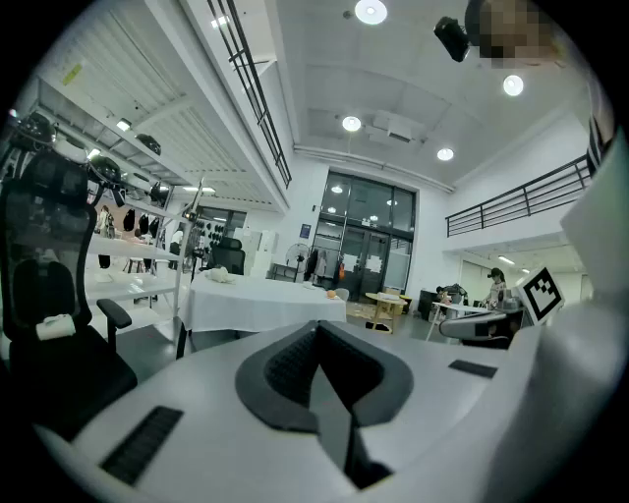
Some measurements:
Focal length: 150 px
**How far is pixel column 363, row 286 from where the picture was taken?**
Pixel column 363, row 286 sits about 458.3 cm away.

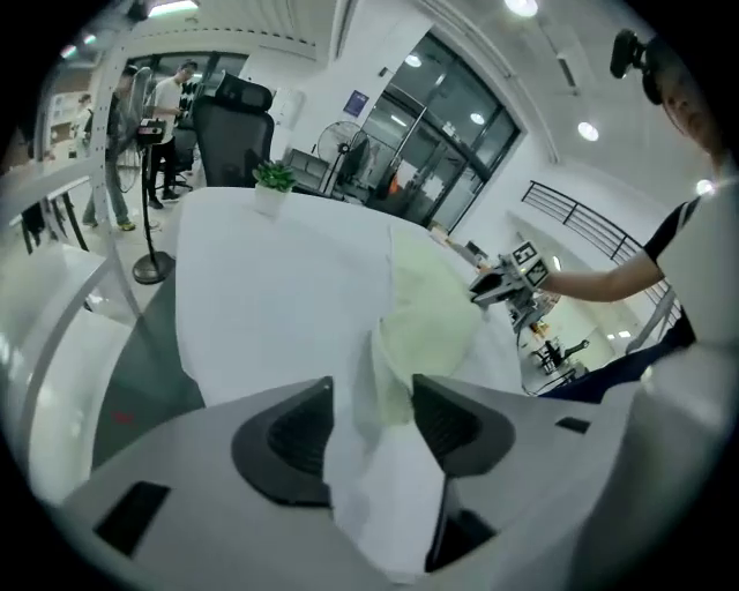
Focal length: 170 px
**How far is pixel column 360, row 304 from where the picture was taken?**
Pixel column 360, row 304 sits about 21.0 cm away.

